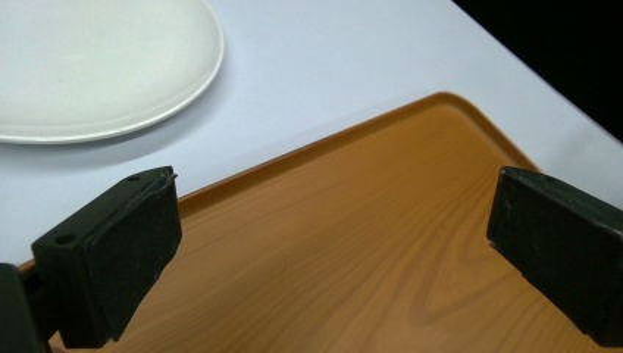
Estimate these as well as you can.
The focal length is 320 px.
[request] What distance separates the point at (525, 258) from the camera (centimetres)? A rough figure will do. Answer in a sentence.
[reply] From the viewpoint of this photo, the point at (525, 258) is 8 cm away.
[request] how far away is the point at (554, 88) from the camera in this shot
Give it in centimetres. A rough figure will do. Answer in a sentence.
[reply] In this image, the depth of the point at (554, 88) is roughly 42 cm.
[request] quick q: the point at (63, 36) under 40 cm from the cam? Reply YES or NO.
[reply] YES
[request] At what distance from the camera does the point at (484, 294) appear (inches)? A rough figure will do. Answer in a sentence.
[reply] In this image, the depth of the point at (484, 294) is roughly 8 in.
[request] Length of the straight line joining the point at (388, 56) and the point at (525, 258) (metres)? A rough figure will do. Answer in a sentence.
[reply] The distance separating the point at (388, 56) and the point at (525, 258) is roughly 0.29 m.
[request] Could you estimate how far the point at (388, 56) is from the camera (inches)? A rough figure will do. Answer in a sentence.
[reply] The point at (388, 56) appears at a camera distance of 13 in.
